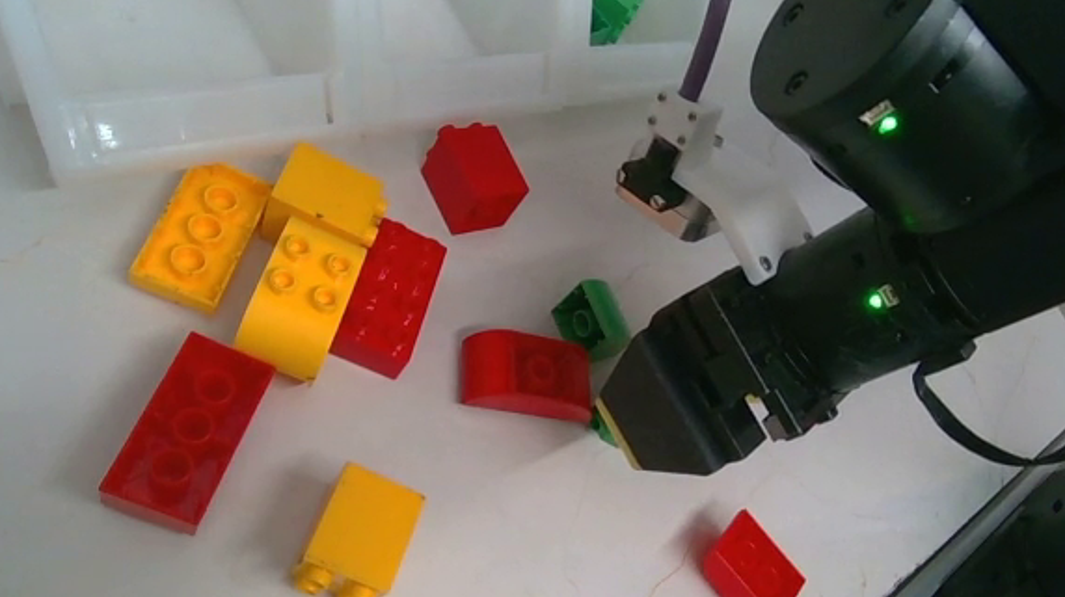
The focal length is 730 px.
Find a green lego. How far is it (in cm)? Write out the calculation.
Position in the image: (589, 322)
Opposite edges: (575, 289), (606, 357)
Apparent size = √((606 − 575)² + (357 − 289)²) = 75 px
Physical size ≈ 3.6 cm
Distance from the camera = focal length × physical size / apparent size = 730 × 3.6 / 75 = 35.0 cm
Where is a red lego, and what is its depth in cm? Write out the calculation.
Position in the image: (164, 477)
Opposite edges: (142, 518), (228, 347)
Apparent size = √((228 − 142)² + (518 − 347)²) = 191 px
Physical size ≈ 6.5 cm
Distance from the camera = focal length × physical size / apparent size = 730 × 6.5 / 191 = 24.8 cm
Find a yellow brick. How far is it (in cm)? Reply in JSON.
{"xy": [188, 257], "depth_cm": 27.9}
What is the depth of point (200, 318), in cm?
28.2
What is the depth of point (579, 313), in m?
0.35
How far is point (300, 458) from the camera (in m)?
0.28
